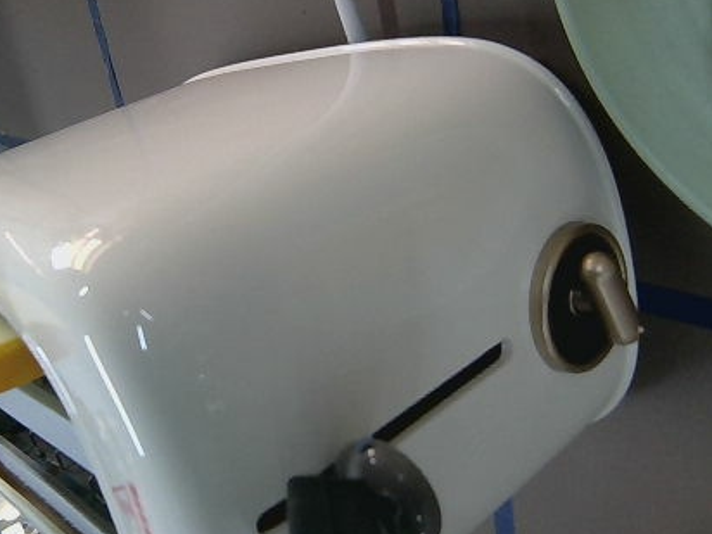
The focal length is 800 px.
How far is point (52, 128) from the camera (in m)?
0.557
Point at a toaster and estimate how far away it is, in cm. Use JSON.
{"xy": [289, 260], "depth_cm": 17.0}
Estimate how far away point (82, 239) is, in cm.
17.0
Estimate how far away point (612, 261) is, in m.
0.198
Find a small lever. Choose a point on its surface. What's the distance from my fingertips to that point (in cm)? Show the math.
Where the fingertips would meet: pixel (328, 533), depth ≈ 16.0 cm
Small lever: pixel (600, 273), depth ≈ 19.6 cm
Ahead = object depth − fingertip depth = 19.6 − 16.0 = 3.6 cm
Right of the fingertips ≈ 6.9 cm
Down from the fingertips ≈ -5.0 cm
Distance = √(ahead² + right² + down²) = √(3.6² + 6.9² + (-5.0)²) = 9.3 cm
